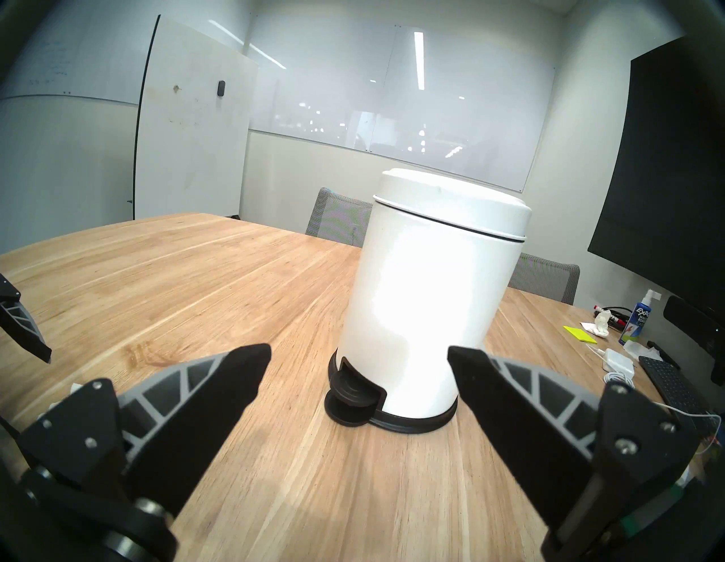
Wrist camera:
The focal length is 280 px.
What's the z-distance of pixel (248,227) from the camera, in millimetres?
960 mm, roughly.

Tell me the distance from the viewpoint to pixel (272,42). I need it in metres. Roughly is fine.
Approximately 2.46 m.

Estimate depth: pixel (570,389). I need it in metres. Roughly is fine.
Roughly 0.06 m from the viewpoint.

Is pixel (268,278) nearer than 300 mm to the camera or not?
no

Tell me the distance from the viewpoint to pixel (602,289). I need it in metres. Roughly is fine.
Depth: 1.13 m.

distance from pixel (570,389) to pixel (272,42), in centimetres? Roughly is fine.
It's about 352 cm.

